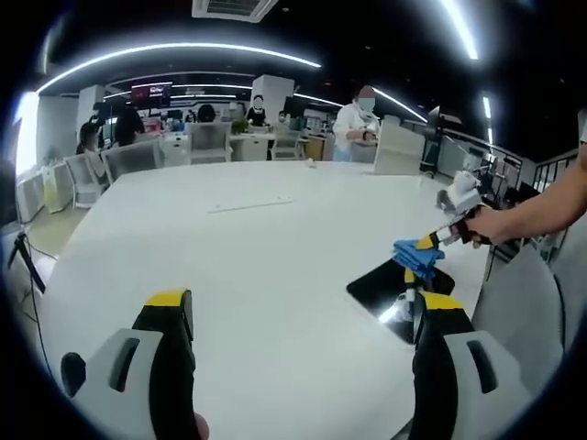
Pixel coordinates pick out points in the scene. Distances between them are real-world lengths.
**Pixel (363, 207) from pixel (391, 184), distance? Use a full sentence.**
A straight line from pixel (363, 207) to pixel (391, 184) would be 0.487 m long.

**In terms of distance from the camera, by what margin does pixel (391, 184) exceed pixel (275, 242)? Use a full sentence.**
From the camera, pixel (391, 184) is more distant than pixel (275, 242) by 0.606 m.

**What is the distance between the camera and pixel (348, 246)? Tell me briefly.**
The depth of pixel (348, 246) is 0.467 m.

